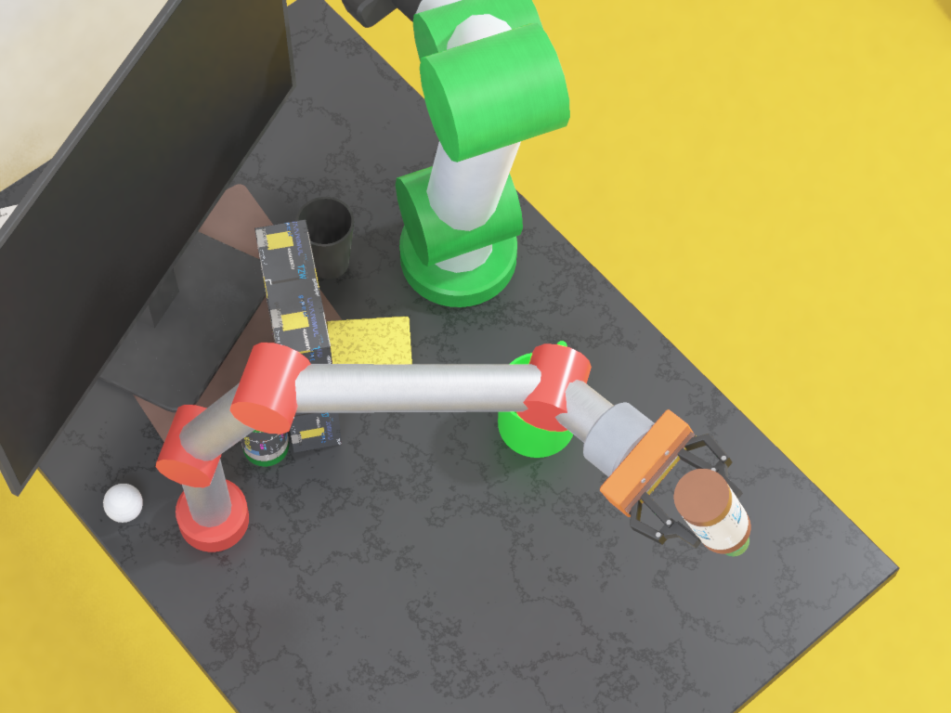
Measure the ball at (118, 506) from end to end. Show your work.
Real size ~ 4.1 cm
Edge pixels: (109, 516), (136, 489)
Apparent size = sqrt((136 - 109)**2 + (516 - 489)**2) = 38 px
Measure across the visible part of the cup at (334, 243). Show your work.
Real size ~ 9.5 cm
Edge pixels: (316, 197), (345, 271)
Apparent size = sqrt((345 - 316)**2 + (271 - 197)**2) = 79 px
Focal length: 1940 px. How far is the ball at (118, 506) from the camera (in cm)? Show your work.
Depth = focal length * real size / apparent size = 1940 * 4.1 / 38 = 209.3 cm
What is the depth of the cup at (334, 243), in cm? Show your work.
Depth = focal length * real size / apparent size = 1940 * 9.5 / 79 = 233.3 cm
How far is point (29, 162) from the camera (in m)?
2.622
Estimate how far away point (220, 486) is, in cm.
204.7
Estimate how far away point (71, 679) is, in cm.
301.3
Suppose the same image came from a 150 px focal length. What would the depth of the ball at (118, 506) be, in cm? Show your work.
Depth = focal length * real size / apparent size = 150 * 4.1 / 38 = 16.2 cm
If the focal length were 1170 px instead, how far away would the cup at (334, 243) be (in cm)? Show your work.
Depth = focal length * real size / apparent size = 1170 * 9.5 / 79 = 140.7 cm
